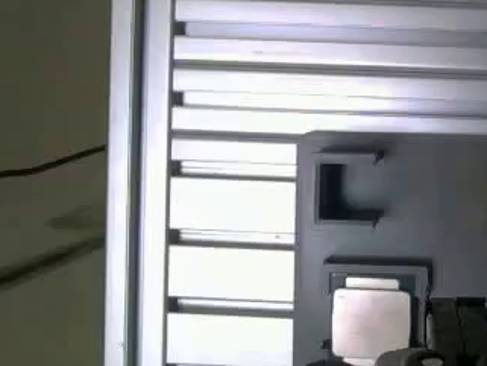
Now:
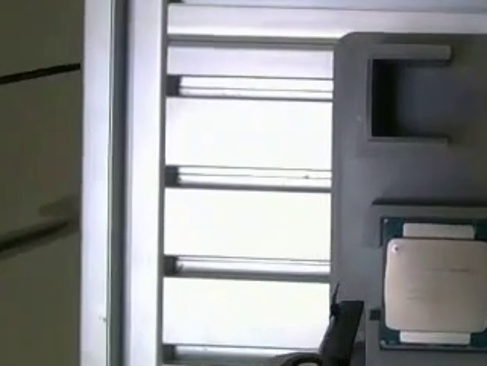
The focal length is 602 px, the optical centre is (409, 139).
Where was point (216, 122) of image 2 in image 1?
[208, 195]
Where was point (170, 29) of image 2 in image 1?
[174, 125]
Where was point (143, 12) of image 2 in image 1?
[153, 112]
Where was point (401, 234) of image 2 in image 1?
[344, 285]
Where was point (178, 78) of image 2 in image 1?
[179, 162]
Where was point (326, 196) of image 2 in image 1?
[291, 253]
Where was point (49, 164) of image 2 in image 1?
[59, 180]
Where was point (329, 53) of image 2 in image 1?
[294, 145]
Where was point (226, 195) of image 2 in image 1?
[216, 251]
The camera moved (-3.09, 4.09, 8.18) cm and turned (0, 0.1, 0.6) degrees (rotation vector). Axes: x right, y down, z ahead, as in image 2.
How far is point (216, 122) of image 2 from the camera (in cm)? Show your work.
Same point in image 1: (208, 195)
Lens distortion: small
Without the rotation = (208, 195) rotated by (0, -0.1, -0.6) degrees = (207, 197)
Disparity in y = 197 − 122 = 75 px
Pixels from centre = 197 − 139 = 58 px
Depth = (focal length × move down − pixels from centre × move ahead) ÷ disparity = (602 × 4.09 − 58 × 8.18) ÷ 75 = (2462.18 − 474.44) ÷ 75 = 1987.74 ÷ 75 = 26.5 cm
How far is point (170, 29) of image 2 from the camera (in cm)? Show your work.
Same point in image 1: (174, 125)
Lens distortion: small
Without the rotation = (174, 125) rotated by (0, -0.1, -0.6) degrees = (173, 127)
Disparity in y = 127 − 29 = 98 px
Pixels from centre = 127 − 139 = -12 px
Depth = (focal length × move down − pixels from centre × move ahead) ÷ disparity = (602 × 4.09 − (-12) × 8.18) ÷ 98 = (2462.18 − (-98.16)) ÷ 98 = 2560.34 ÷ 98 = 26.1 cm
